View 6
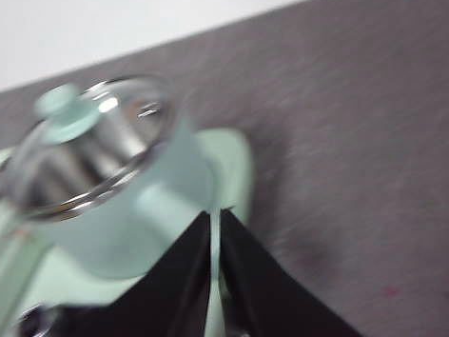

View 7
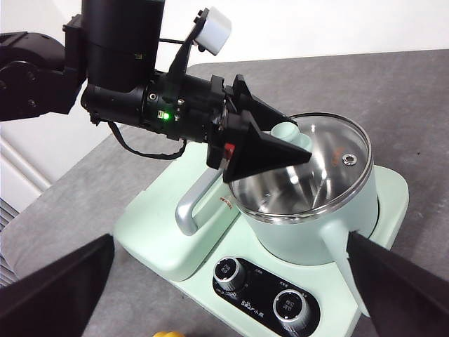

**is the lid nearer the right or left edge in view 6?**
Left

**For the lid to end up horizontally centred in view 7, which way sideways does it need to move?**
Left

